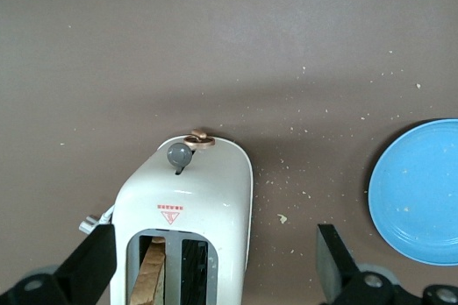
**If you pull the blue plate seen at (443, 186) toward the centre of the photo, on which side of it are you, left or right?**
left

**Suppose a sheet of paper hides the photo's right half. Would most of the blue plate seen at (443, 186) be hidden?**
yes

